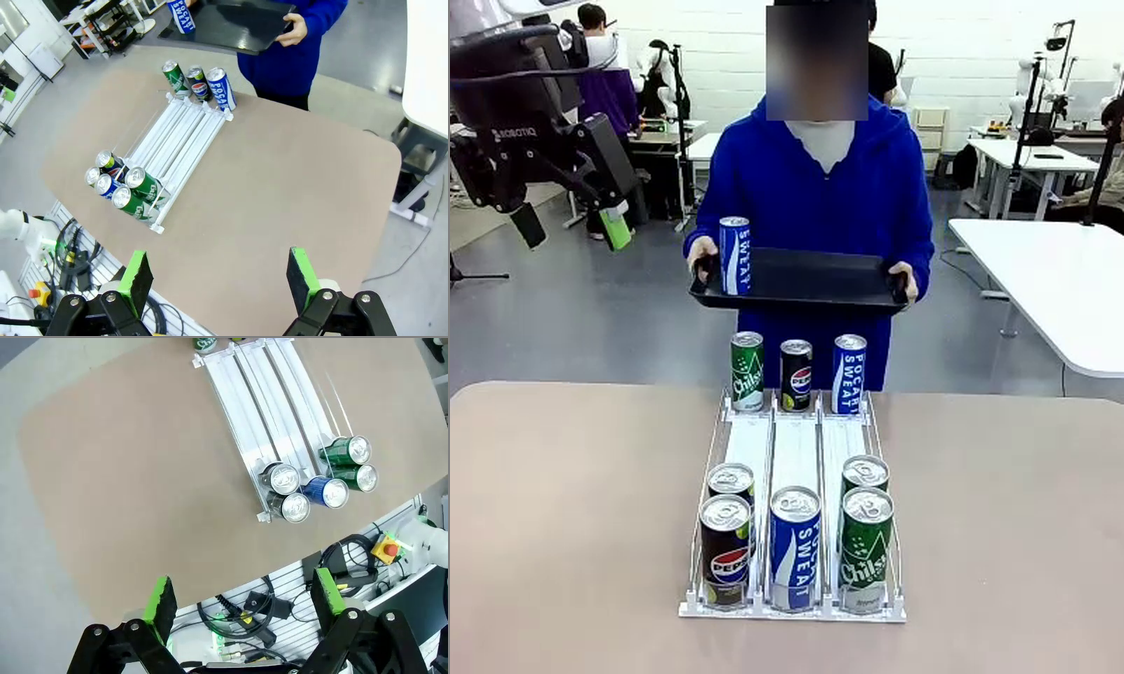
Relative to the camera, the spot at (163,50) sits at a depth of 2.335 m.
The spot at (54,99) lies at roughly 2.747 m from the camera.
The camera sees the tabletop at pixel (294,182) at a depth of 0.572 m.
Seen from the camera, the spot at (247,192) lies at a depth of 0.615 m.
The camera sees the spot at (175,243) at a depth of 0.655 m.
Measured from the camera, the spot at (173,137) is 0.758 m away.
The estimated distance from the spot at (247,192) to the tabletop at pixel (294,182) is 0.116 m.
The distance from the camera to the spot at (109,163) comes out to 0.574 m.
